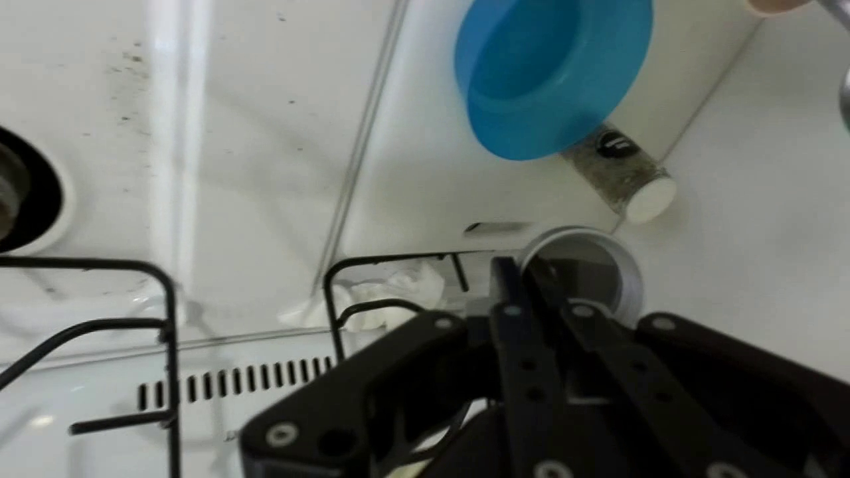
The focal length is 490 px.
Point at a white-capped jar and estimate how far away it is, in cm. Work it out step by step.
Position in the image: (617, 166)
Edge pixels: (598, 194), (645, 152)
Size in the image = √((645 − 598)² + (194 − 152)²) = 63 px
True size ≈ 4.0 cm
Depth = focal length × true size / size in the image = 490 × 4.0 / 63 = 31.1 cm
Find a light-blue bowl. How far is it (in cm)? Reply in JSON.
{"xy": [554, 74], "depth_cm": 33.0}
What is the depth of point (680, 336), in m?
0.114
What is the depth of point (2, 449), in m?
0.344
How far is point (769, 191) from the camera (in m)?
0.379
